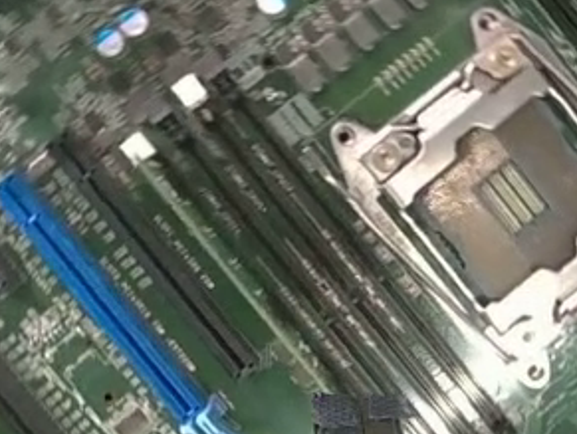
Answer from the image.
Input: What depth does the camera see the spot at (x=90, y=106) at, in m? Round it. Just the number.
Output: 0.24
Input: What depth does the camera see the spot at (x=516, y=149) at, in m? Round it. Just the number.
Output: 0.24
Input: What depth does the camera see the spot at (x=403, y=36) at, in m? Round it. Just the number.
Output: 0.24
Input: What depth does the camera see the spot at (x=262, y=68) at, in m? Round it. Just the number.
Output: 0.24
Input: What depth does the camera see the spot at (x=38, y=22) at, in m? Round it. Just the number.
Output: 0.24
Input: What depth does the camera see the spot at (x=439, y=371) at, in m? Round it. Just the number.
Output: 0.24
